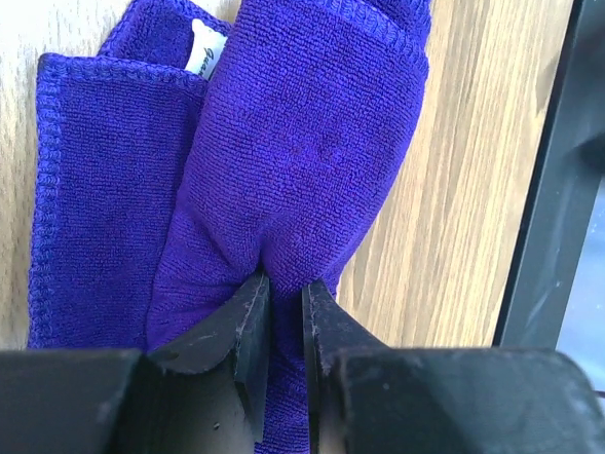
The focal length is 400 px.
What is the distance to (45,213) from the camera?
0.123m

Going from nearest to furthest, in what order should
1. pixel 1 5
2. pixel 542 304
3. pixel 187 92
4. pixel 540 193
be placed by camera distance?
pixel 1 5 < pixel 187 92 < pixel 540 193 < pixel 542 304

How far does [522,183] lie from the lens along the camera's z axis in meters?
0.314

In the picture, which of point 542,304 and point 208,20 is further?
point 542,304

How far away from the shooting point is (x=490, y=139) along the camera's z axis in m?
0.273

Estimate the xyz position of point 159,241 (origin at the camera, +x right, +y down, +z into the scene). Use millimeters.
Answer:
(-53, 6, 149)

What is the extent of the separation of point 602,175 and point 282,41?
428mm

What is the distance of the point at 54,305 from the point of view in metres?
0.129

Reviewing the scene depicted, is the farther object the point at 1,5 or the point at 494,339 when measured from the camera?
the point at 494,339

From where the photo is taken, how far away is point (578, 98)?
33.9 cm

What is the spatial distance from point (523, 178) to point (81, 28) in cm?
30.8

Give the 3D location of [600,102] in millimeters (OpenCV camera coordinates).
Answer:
(272, -114, 365)

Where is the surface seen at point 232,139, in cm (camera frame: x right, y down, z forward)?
(-2.1, -2.6, 12.1)

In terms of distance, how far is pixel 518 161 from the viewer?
0.995 ft

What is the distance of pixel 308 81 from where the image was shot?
0.119 metres

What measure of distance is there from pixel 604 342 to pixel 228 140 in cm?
65.6

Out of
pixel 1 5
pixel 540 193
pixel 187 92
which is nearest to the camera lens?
pixel 1 5

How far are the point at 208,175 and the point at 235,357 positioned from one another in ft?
0.225

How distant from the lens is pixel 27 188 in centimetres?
12.3

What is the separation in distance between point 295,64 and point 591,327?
1.844 ft

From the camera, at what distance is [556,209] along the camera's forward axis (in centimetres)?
36.1

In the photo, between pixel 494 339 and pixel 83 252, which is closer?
pixel 83 252

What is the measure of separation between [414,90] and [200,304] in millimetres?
101
